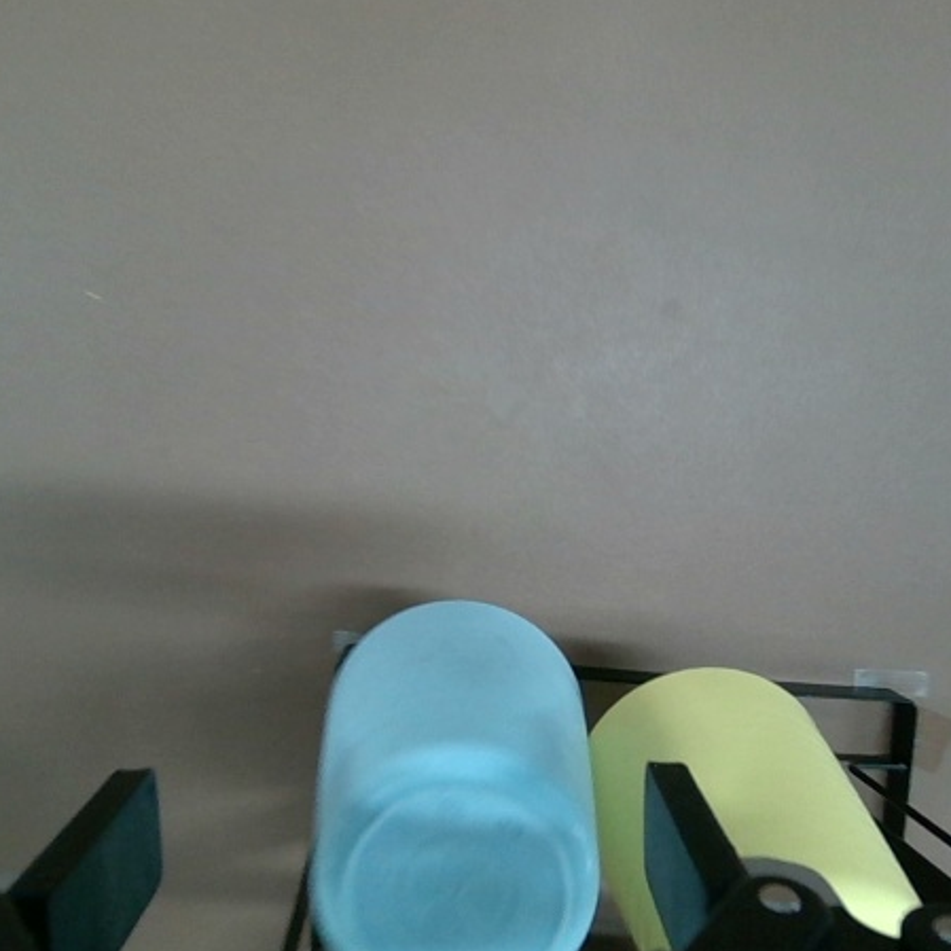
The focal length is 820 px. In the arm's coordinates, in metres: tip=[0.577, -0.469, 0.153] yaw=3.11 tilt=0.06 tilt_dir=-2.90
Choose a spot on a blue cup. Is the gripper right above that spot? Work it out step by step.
Blue cup: pixel (454, 812)
Going straight down, the gripper lands at: (406, 776)
Error right in the image ~ 0.009 m
Error up in the image ~ -0.007 m
Image right, in the arm's axes = (cos(yaw), sin(yaw)) = (cos(3.11), sin(3.11)) = (-1.000, 0.032)
Image up, in the arm's axes = (-sin(yaw), cos(yaw)) = (-0.032, -1.000)
Move = error right * image right + error up * image up = 0.009 * (-1.000, 0.032) + (-0.007) * (-0.032, -1.000) = (-0.009, 0.007) m
New position = tip + move = (0.577, -0.469) + (-0.009, 0.007) = (0.568, -0.462) m
Length of the move = sqrt((-0.009)**2 + 0.007**2) = 0.011 m
Lined up (within 0.02 m)? 0.011 < 0.02, so yes
